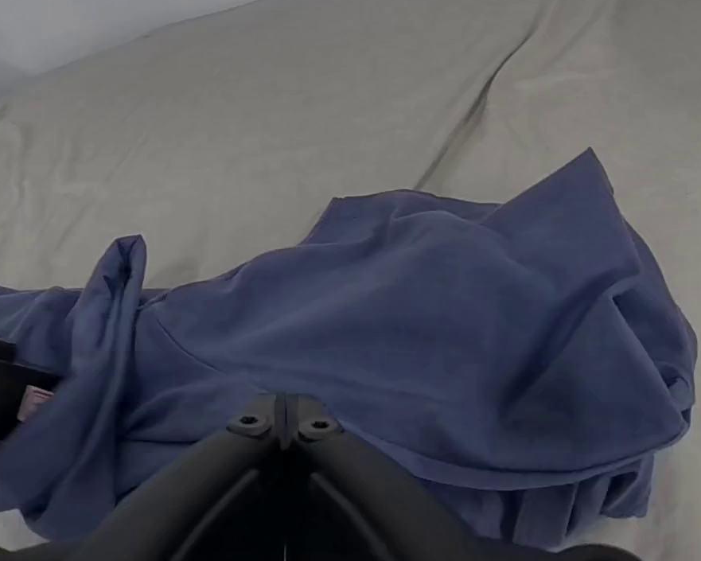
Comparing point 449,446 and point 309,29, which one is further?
point 309,29

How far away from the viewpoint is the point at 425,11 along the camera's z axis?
517 mm

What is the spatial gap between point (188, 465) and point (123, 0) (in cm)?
132.6

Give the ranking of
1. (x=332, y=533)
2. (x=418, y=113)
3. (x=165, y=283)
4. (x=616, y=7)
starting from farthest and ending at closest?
(x=616, y=7) > (x=418, y=113) > (x=165, y=283) > (x=332, y=533)

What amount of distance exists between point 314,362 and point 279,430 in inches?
3.11

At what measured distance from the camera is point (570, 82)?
0.315 metres

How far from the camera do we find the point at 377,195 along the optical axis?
268 millimetres

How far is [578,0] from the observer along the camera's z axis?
416 millimetres

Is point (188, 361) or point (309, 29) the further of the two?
point (309, 29)

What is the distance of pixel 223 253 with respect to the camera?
28.5cm

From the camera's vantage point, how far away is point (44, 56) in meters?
1.075

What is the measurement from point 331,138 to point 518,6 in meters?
0.317

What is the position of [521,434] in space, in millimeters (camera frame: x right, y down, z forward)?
(54, 49, 133)

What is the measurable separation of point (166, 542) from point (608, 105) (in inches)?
14.03

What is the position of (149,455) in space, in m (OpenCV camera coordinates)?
(-0.082, 0.078, 0.172)

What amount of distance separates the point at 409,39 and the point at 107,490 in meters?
0.497

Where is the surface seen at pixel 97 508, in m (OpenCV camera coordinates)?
(-0.099, 0.100, 0.155)

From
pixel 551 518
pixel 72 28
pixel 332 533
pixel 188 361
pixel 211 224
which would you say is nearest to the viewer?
pixel 332 533

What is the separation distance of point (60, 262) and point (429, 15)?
506 millimetres

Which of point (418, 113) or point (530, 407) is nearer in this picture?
point (530, 407)

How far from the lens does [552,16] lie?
1.302ft

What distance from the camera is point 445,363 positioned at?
6.00 inches

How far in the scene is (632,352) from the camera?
119 millimetres
